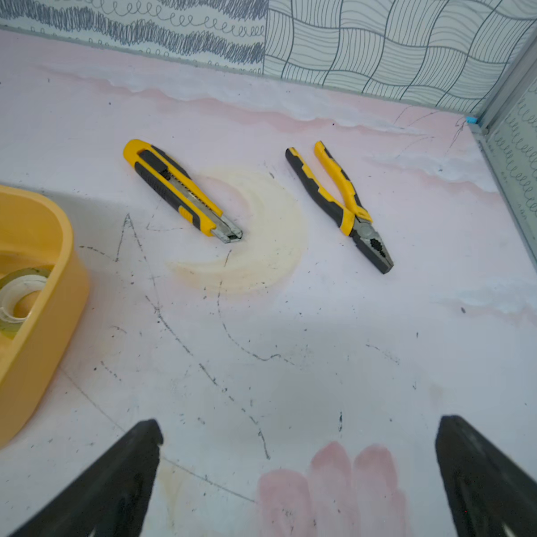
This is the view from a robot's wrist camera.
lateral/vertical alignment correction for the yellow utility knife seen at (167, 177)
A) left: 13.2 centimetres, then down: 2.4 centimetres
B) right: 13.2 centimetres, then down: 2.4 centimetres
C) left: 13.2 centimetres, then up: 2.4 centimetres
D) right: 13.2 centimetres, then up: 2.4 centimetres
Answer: C
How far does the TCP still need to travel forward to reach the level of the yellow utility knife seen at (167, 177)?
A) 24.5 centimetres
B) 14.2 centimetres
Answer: A
